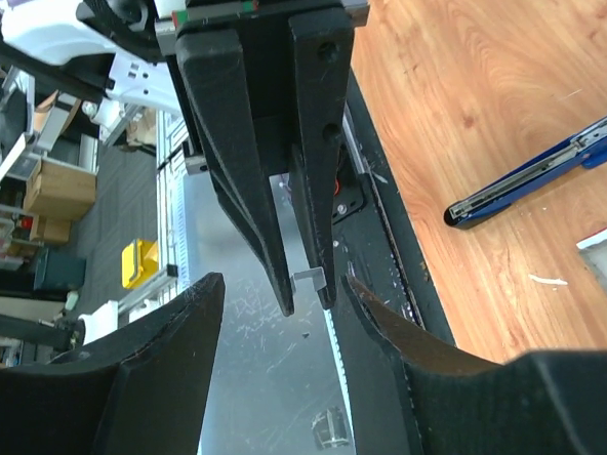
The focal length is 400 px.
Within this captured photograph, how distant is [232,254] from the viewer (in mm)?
763

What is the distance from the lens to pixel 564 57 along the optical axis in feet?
1.414

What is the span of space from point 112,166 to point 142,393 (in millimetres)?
4109

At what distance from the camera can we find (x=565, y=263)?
0.386 metres

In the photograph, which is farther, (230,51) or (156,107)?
(156,107)

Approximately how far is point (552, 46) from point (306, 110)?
430 millimetres

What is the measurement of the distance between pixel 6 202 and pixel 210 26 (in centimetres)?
518.0

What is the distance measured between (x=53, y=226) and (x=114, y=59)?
4.404 metres

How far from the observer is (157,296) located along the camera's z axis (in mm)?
924

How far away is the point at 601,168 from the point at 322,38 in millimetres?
374

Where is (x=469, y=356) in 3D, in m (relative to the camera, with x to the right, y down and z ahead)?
(0.031, 0.024, 0.074)

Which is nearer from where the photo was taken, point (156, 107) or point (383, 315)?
point (383, 315)

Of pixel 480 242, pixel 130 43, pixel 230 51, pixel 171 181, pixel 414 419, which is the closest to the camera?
pixel 414 419

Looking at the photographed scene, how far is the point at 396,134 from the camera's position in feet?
1.851

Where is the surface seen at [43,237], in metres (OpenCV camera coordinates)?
(-2.690, 0.101, 4.048)

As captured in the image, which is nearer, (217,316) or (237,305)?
(217,316)

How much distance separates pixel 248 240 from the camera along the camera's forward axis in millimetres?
200

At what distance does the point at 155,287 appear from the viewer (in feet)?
2.959

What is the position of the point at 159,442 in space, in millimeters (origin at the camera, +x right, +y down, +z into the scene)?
(-30, 45, 83)

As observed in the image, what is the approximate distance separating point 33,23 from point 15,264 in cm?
480.2

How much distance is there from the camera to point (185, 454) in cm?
10.3

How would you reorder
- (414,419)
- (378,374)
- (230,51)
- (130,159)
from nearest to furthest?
(414,419), (378,374), (230,51), (130,159)

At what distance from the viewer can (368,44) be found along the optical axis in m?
0.645
